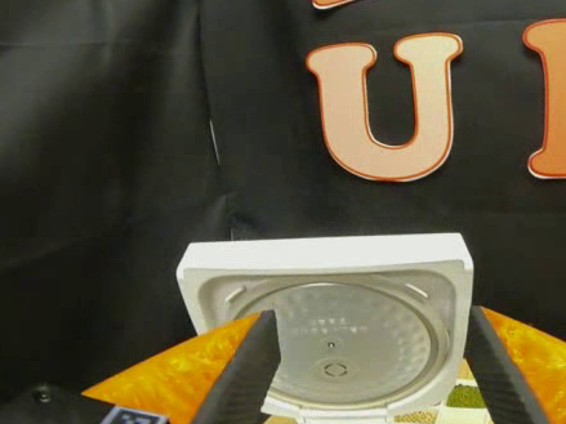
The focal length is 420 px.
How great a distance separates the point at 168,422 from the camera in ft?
0.282

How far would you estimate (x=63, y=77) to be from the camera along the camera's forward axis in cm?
66.5

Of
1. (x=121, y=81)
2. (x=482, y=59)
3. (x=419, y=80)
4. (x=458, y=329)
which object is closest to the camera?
(x=458, y=329)

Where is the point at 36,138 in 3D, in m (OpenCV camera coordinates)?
(-0.440, -0.120, 0.623)

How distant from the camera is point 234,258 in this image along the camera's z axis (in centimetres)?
32.7

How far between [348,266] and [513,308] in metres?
0.627

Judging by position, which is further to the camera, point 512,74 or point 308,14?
point 308,14

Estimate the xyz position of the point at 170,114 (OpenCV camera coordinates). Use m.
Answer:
(-0.274, -0.251, 0.934)

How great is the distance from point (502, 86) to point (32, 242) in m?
0.882

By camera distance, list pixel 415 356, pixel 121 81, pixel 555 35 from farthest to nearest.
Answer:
pixel 121 81, pixel 555 35, pixel 415 356

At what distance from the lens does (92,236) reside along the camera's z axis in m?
0.746

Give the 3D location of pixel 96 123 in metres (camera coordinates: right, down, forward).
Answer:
(-0.380, -0.180, 0.747)

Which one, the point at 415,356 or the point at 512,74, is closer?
the point at 415,356

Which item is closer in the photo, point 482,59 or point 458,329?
point 458,329

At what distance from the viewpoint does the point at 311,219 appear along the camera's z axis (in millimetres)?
988

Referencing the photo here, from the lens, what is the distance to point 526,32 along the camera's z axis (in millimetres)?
563

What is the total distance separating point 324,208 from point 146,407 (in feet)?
2.864

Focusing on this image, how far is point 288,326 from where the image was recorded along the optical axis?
35.2 centimetres

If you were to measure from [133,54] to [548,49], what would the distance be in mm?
848

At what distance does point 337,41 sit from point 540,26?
42.8cm

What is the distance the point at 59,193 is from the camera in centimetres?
67.8

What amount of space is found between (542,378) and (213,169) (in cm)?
101.7

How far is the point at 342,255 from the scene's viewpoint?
30.5cm
